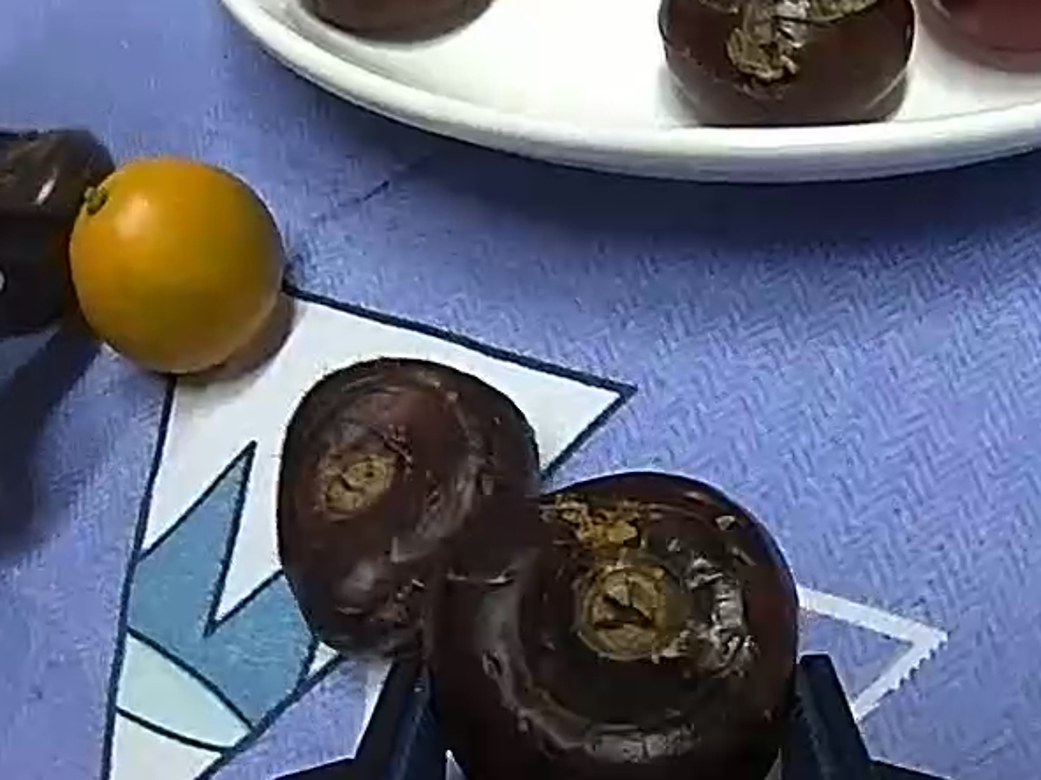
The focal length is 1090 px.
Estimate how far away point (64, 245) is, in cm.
17.9
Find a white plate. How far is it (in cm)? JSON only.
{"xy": [555, 67], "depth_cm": 19.3}
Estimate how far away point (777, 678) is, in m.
0.11
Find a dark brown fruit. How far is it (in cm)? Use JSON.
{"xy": [613, 631], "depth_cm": 11.1}
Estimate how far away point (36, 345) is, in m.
0.20
